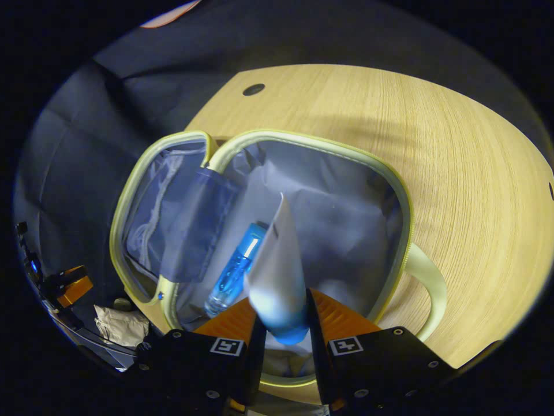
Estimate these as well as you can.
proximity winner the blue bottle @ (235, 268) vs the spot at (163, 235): the blue bottle @ (235, 268)
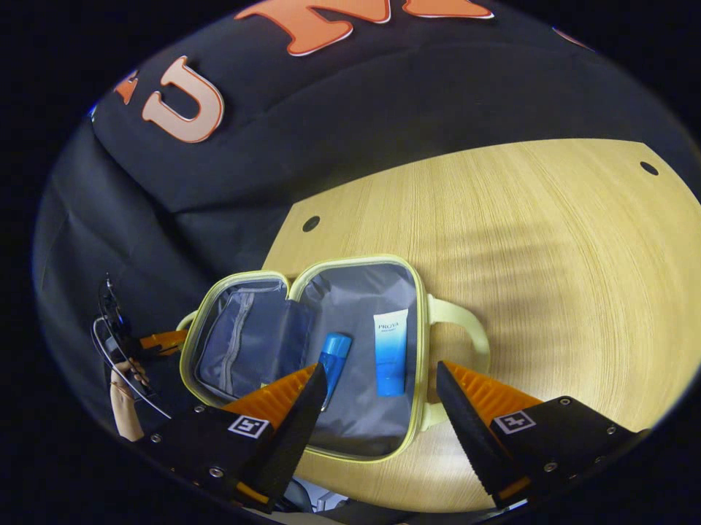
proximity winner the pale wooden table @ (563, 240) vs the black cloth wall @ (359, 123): the pale wooden table
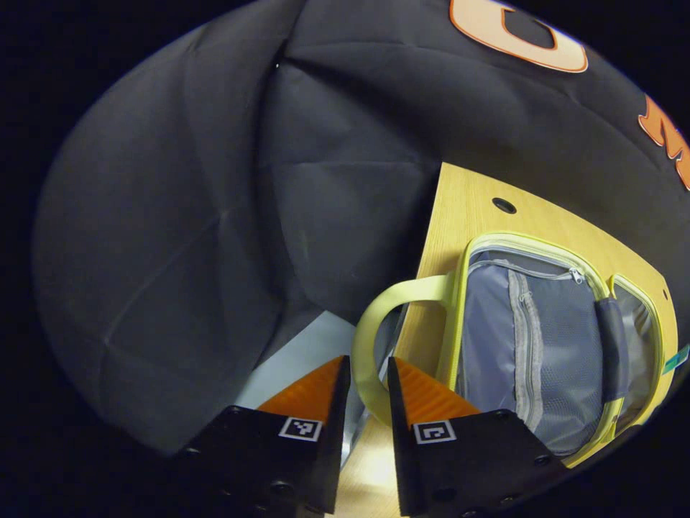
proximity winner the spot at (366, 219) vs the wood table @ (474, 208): the wood table @ (474, 208)
